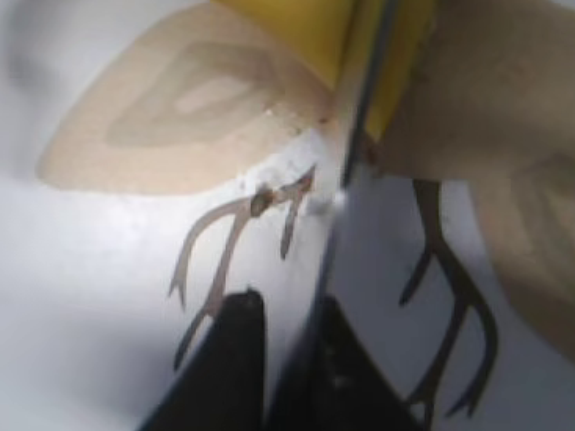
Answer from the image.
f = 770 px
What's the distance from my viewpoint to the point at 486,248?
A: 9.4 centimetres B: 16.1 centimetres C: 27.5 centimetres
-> B
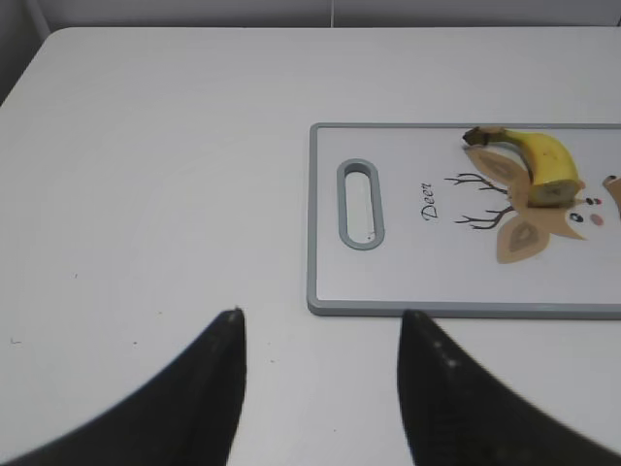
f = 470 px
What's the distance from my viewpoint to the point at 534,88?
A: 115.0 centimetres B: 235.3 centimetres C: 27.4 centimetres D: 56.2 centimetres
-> D
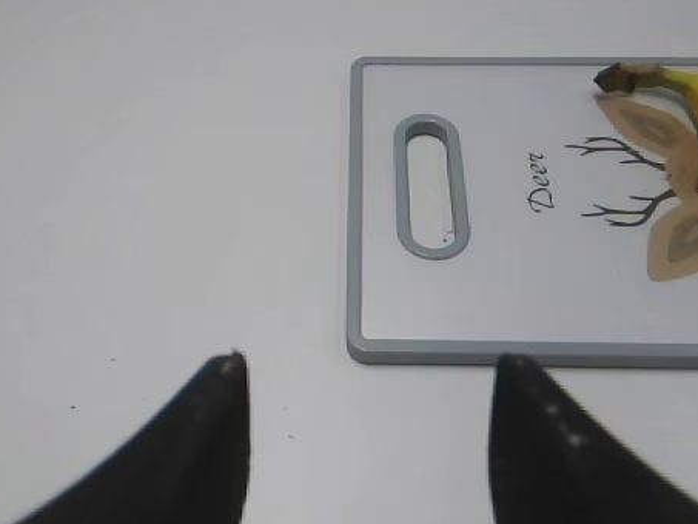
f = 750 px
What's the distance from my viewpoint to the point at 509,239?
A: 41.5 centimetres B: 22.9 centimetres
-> A
